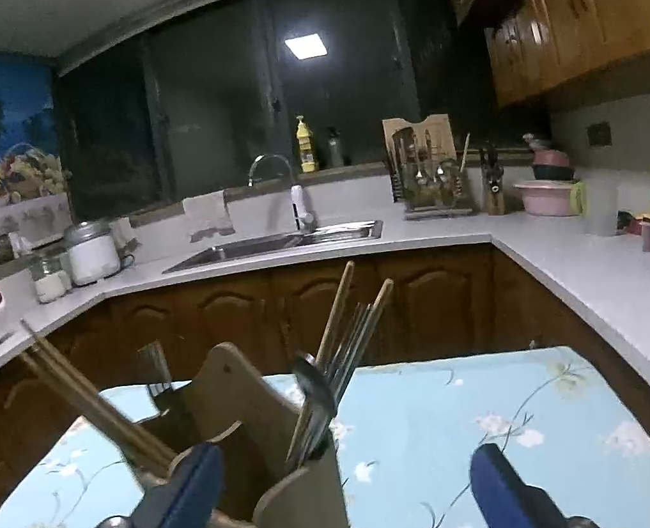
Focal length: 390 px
Is it pixel 124,94 or pixel 319,279 that's closer to the camera?
Pixel 319,279
How far away from the viewer does pixel 437,103 sit in metres?
1.71 m
What distance is pixel 410,204 from the camera at in metres?
1.54 m
Give the depth of pixel 278,305 relative to the camera. Use metres.
1.31 m
If you measured straight from pixel 410,204 to pixel 59,230 with a ruler, what would you get in metres?
1.95 m
